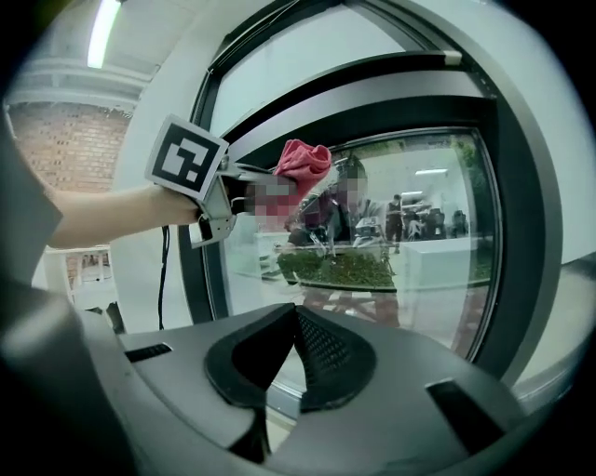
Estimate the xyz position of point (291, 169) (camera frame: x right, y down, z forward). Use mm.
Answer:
(-7, -91, 185)

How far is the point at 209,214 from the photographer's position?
0.451 ft

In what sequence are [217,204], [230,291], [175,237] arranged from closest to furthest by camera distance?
[217,204] < [175,237] < [230,291]

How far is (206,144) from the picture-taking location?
10.0 centimetres

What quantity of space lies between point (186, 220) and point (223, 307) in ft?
2.043

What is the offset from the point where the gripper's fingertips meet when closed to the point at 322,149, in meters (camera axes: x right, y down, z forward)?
(0.044, -0.172, 0.068)

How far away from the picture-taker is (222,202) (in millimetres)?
139

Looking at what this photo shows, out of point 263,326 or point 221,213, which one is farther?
point 221,213

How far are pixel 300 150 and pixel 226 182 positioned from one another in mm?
103

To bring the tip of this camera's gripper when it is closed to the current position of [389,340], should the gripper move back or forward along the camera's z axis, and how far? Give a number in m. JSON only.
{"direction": "back", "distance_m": 0.058}

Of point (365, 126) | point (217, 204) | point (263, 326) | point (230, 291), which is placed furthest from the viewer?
point (230, 291)

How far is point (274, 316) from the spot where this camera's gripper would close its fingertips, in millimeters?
25

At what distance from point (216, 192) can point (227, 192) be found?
2.8 centimetres

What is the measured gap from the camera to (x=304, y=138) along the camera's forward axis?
0.225 m

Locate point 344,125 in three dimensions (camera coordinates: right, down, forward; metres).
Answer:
(0.079, -0.179, 0.189)

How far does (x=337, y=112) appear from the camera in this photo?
162 millimetres

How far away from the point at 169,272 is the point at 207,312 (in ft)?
0.823

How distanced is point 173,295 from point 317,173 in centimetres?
67.1

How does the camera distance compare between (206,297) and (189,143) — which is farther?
(206,297)

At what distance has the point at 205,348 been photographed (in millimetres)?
43

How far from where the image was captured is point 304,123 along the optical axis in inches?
7.46

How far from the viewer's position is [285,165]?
18.5cm

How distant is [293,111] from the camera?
0.198 meters

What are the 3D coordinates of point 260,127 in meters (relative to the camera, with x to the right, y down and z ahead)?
(-0.072, -0.217, 0.238)

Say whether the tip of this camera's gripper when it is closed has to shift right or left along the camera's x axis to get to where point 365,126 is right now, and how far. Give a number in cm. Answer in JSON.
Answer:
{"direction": "right", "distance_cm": 12.4}

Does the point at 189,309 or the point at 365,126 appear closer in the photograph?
the point at 365,126

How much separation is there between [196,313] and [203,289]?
0.118 meters
